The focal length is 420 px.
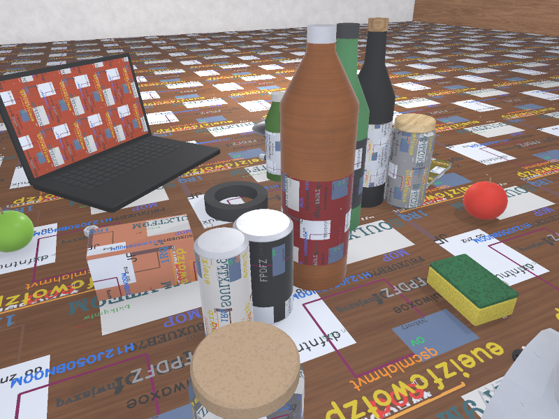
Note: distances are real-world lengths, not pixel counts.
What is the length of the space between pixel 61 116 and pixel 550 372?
0.900 m

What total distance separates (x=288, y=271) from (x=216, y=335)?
178 millimetres

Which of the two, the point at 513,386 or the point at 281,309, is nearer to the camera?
the point at 513,386

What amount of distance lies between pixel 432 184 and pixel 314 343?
0.481m

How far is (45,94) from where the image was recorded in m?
0.817

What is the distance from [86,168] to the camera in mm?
872

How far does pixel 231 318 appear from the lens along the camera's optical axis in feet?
1.364

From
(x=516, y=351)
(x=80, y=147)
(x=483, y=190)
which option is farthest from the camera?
(x=80, y=147)

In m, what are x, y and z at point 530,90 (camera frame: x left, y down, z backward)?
(-0.894, -0.424, -1.485)

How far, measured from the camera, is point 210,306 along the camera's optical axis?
411mm

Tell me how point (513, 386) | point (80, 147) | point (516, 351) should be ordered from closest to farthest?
point (513, 386) < point (516, 351) < point (80, 147)

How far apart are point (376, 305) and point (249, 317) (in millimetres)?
171

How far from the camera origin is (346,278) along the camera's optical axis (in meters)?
0.559

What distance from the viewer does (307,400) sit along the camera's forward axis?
1.305 feet

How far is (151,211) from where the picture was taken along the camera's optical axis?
2.403 ft

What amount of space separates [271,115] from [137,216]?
0.994ft

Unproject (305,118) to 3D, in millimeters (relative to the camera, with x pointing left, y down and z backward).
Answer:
(-27, -95, -433)

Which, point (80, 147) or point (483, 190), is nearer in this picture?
point (483, 190)

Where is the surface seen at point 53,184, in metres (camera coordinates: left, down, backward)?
(0.438, -0.049, -0.809)

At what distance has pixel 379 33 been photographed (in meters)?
0.619

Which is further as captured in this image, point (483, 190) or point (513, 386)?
point (483, 190)

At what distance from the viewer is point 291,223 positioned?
1.486ft

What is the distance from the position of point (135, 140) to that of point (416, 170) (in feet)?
2.216
